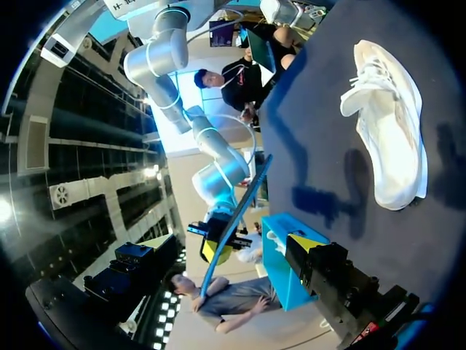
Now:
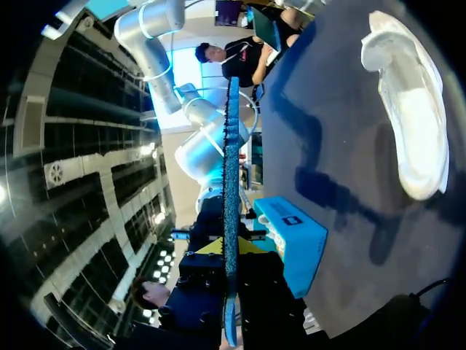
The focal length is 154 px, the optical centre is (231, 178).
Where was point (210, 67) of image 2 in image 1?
[210, 91]
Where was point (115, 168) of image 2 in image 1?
[120, 190]
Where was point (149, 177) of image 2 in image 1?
[155, 199]
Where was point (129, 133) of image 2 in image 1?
[132, 156]
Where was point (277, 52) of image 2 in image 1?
[272, 73]
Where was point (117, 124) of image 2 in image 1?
[120, 146]
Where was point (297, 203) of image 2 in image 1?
[300, 218]
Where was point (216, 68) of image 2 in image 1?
[216, 91]
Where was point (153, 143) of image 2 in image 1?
[156, 165]
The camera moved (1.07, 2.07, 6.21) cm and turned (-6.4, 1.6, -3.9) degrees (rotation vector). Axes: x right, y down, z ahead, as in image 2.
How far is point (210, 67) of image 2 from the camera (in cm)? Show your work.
In image 1: (210, 91)
Lens distortion: too large to triangulate
Estimated depth ≈ 151.9 cm
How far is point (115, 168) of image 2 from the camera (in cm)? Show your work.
In image 1: (120, 190)
Lens distortion: too large to triangulate
Estimated depth ≈ 368.7 cm
